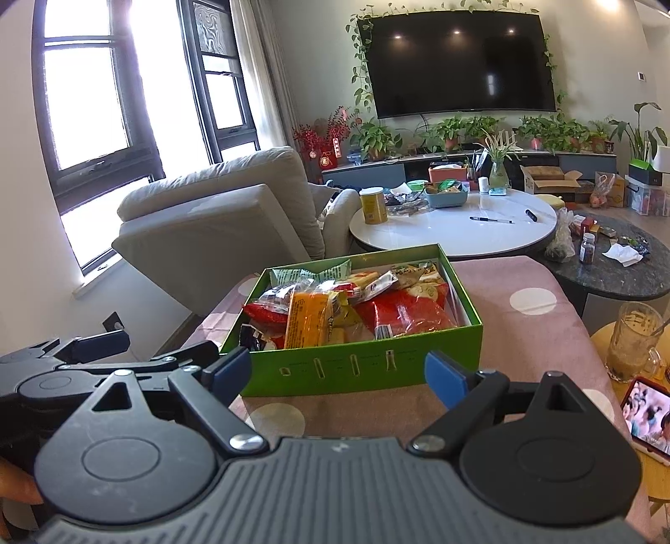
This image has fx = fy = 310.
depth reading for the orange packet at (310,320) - 317 millimetres
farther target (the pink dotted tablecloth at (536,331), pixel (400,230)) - Pixel (400,230)
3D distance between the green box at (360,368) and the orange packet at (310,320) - 71 millimetres
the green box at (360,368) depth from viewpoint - 302 millimetres
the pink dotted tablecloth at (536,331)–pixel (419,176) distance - 2246 millimetres
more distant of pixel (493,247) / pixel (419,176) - Pixel (419,176)
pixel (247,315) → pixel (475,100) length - 2571 millimetres
